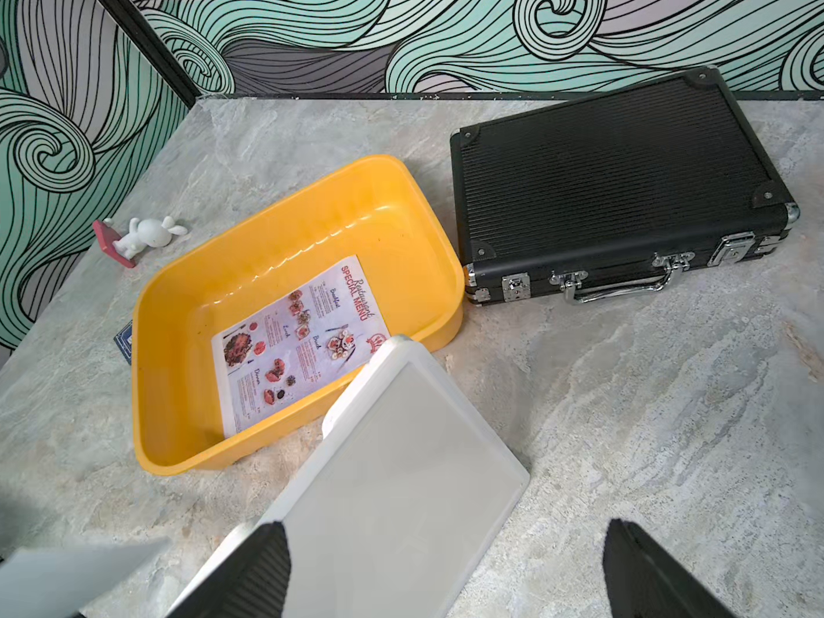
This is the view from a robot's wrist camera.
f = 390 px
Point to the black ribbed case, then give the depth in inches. column 611, row 176, 15.3 inches
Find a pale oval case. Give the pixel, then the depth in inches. Can't see any pale oval case.
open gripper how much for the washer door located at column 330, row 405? Not visible.
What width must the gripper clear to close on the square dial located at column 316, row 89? No square dial in view.
